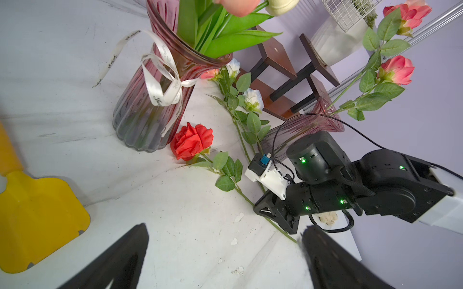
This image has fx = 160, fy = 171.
Q1. how far to strafe and how far to raise or lower to aim at the wide ribboned vase near (x=140, y=119)
Report lengths in mm. Return JSON. Count left and up as positive.
A1. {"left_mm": 125, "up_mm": 10}

Q2. My hand camera: how far up or down to the ribbon from my aim, in mm? Return JSON. Count up as positive.
A2. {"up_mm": 57}

Q3. does the gripper need to shift left to line up with the yellow trowel
Return JSON.
A3. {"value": true}

Q4. Tell me the sideways offset of the ribbon relative to the end effector. Report lengths in mm. Return JSON. Positive means left.
A4. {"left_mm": 54}

Q5. Find the distance between the wide ribboned vase near (x=140, y=119) and the camera. Report lengths in mm. Return JSON.
A5. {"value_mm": 234}

